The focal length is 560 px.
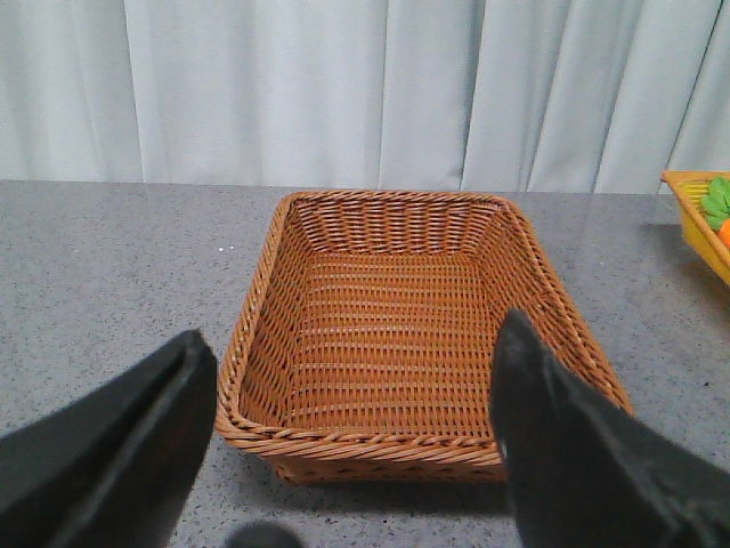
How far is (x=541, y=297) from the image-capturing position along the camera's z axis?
0.447m

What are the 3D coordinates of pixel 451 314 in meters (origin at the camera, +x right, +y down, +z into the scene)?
(0.077, 0.057, 0.504)

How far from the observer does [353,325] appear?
0.482 meters

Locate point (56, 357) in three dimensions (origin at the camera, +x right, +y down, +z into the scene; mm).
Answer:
(-246, 85, 451)

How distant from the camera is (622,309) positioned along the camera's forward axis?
53.8cm

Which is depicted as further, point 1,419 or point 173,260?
point 173,260

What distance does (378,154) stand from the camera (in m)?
0.727

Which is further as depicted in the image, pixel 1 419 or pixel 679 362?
pixel 679 362

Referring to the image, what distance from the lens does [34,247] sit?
1.977 feet

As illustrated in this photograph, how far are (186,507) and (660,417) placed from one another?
0.335 meters

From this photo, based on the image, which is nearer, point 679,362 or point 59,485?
point 59,485

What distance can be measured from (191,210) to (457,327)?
380 millimetres

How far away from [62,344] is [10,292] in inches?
4.26

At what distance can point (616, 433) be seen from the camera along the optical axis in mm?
76

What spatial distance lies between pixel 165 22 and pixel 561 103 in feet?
1.581

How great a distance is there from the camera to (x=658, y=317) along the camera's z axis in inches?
20.84

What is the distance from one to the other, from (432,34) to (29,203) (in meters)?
0.526

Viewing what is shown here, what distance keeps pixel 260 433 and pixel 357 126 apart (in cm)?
48.6

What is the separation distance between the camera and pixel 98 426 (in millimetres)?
73

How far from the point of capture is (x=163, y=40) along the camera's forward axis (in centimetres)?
67.0

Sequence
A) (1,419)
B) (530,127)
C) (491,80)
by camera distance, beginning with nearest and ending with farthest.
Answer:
(1,419), (491,80), (530,127)

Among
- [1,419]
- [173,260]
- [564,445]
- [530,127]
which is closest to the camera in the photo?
[564,445]

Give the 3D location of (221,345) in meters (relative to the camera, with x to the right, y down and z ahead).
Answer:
(-0.120, 0.078, 0.469)
